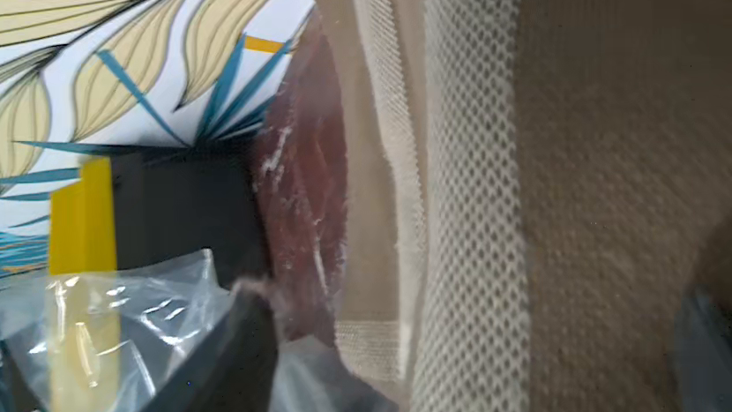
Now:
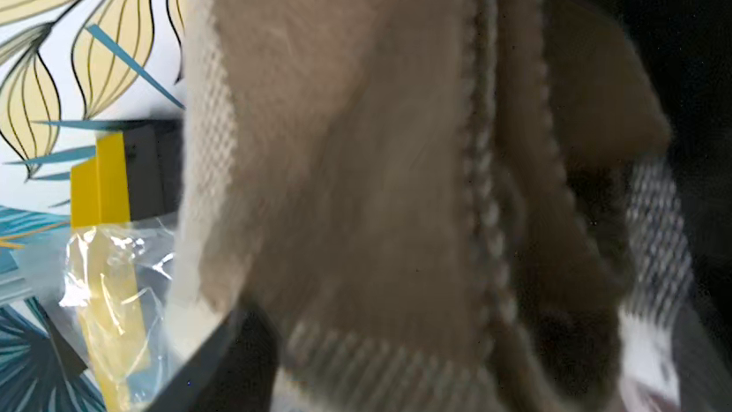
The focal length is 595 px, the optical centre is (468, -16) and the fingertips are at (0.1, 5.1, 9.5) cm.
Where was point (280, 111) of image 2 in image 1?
[602, 338]
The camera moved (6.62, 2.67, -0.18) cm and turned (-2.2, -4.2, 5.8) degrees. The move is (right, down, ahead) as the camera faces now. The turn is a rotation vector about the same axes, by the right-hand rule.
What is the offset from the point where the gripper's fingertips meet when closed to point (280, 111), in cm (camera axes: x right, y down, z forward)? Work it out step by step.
Match in image 1: (602, 338)
Lens distortion: small
Corrected for the turn = (602, 338) rotated by (2.2, 4.2, -5.8) degrees = (679, 298)
Parallax in x = 679 - 280 = 399 px
Pixels from centre = 679 - 468 = 211 px
Depth = (focal length * move right - pixels from centre * move ahead) / parallax = (595 * 6.62 - 211 * (-0.18)) / 399 = (3938.9 - (-37.98)) / 399 = 3976.88 / 399 = 10.0 cm
Right of the camera = (x - centre x) * depth / focal length = (280 - 468) * 10.0 / 595 = -3.2 cm
Down from the camera = (y - centre y) * depth / focal length = (111 - (-16)) * 10.0 / 595 = 2.1 cm
Offset = (right, down, depth) - fingertips = (-3.2, 2.1, 10.0) - (0.1, 5.1, 9.5) = (-3.3, -3.0, 0.5) cm
Between the fingers? no
